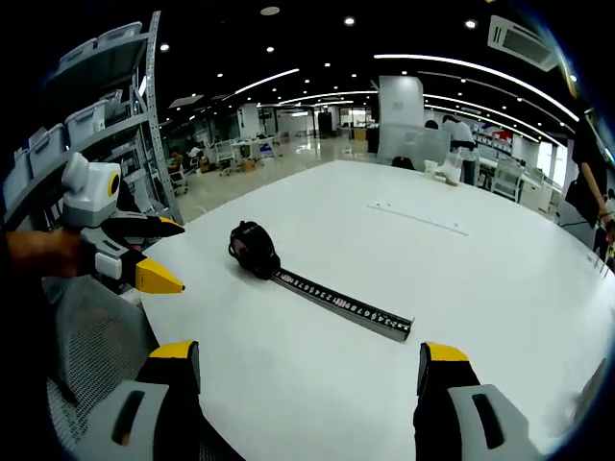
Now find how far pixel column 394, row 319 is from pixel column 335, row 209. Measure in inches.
Approximately 14.6 in.
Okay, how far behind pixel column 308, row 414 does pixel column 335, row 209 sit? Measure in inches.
About 15.5 in.
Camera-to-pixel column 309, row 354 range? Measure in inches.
Around 8.5 in.
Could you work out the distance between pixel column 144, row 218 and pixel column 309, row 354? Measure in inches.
Roughly 10.9 in in a straight line.
